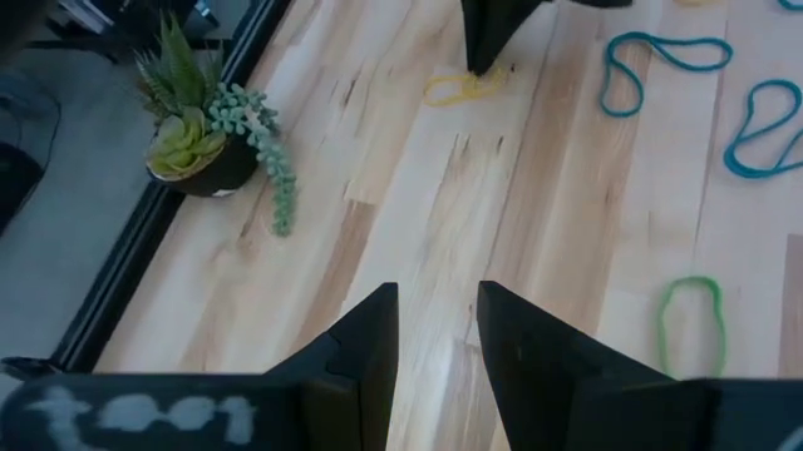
Measured sideways from the fingers, the position of the small potted plant at <218, 135> is seventeen centimetres left.
Right now, the yellow strip at <478, 88> is twenty-eight centimetres from the gripper tips.
Along the gripper's pointing direction, the small potted plant at <218, 135> lies ahead of the fingertips by twenty-five centimetres.
